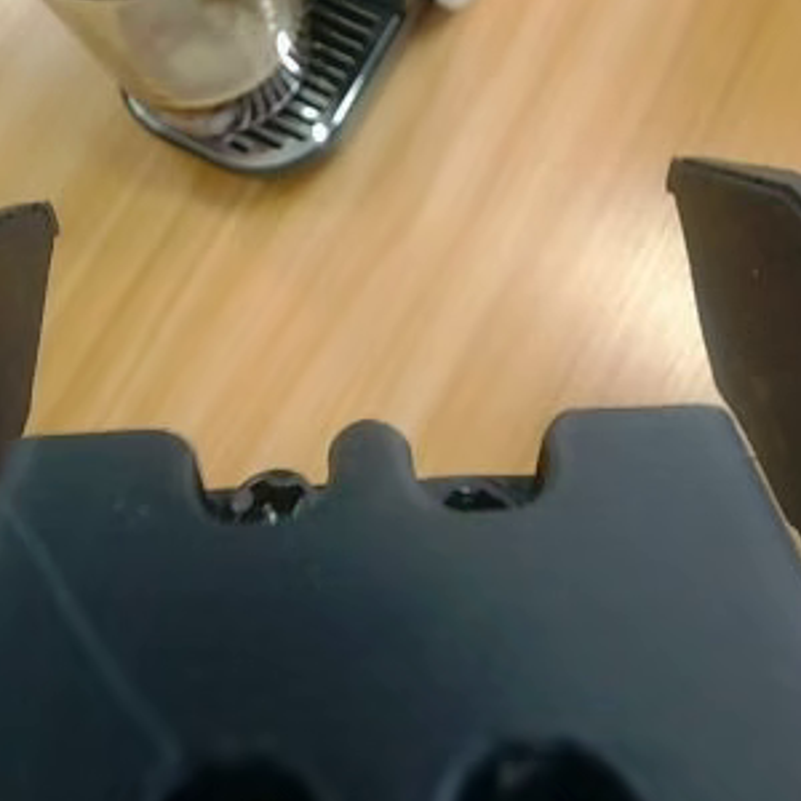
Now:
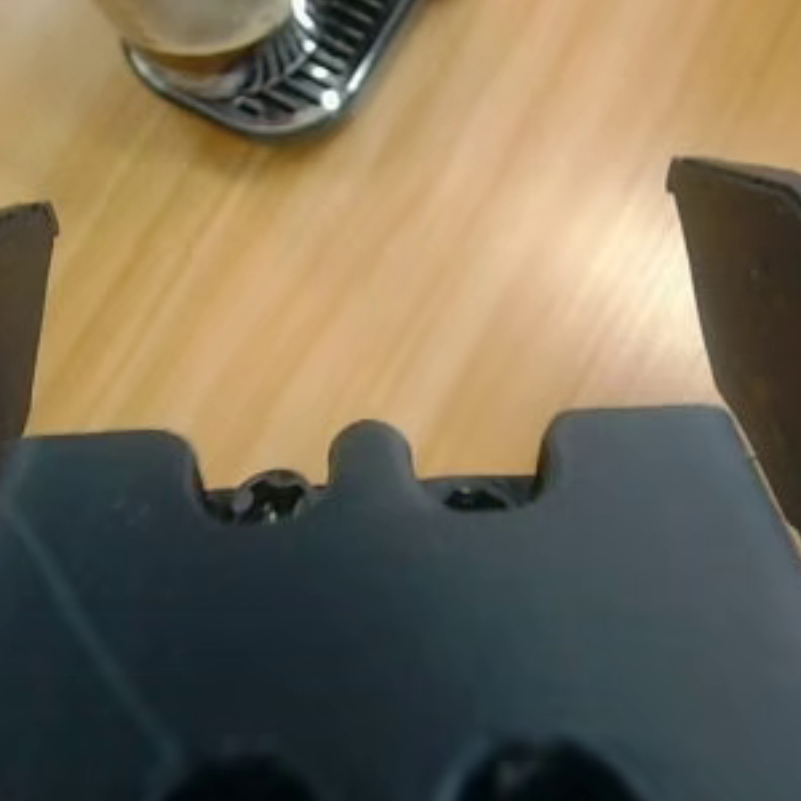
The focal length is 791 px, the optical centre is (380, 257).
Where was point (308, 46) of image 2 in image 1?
[293, 86]
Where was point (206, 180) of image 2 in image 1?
[201, 213]
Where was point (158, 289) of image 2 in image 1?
[157, 317]
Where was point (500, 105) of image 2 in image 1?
[477, 135]
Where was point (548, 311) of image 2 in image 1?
[526, 329]
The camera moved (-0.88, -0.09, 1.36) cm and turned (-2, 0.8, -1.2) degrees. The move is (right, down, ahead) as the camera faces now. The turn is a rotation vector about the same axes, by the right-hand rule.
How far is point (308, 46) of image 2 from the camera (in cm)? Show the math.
In image 1: (293, 86)
Lens distortion: small
Without the rotation = (293, 86) rotated by (2, -0.8, 1.2) degrees = (285, 55)
Shift in x = 285 - 308 = -23 px
Pixels from centre = 285 - 380 = -95 px
Depth = (focal length * move right - pixels from centre * move ahead) / shift = (791 * (-0.88) - (-95) * 1.36) / (-23) = (-696.08 - (-129.2)) / (-23) = -566.88 / (-23) = 24.6 cm
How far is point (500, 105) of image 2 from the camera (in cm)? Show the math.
In image 1: (477, 135)
Lens distortion: small
Without the rotation = (477, 135) rotated by (2, -0.8, 1.2) degrees = (469, 109)
Shift in x = 469 - 500 = -31 px
Pixels from centre = 469 - 380 = 89 px
Depth = (focal length * move right - pixels from centre * move ahead) / shift = (791 * (-0.88) - 89 * 1.36) / (-31) = (-696.08 - 121.04) / (-31) = -817.12 / (-31) = 26.4 cm
